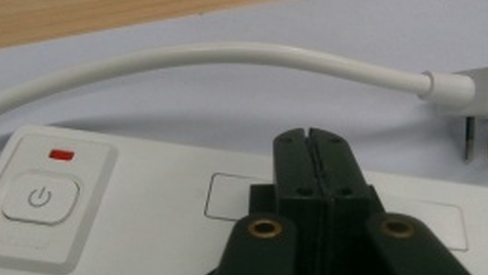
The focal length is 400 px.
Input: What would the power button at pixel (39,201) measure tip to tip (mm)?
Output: Roughly 18 millimetres.
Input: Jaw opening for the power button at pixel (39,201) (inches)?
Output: Roughly 0.5 inches.
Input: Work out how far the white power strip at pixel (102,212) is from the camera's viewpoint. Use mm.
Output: Roughly 109 millimetres.
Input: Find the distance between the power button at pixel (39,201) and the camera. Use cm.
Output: Roughly 10.7 centimetres.
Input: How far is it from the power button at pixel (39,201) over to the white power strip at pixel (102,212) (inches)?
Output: Roughly 0.6 inches.
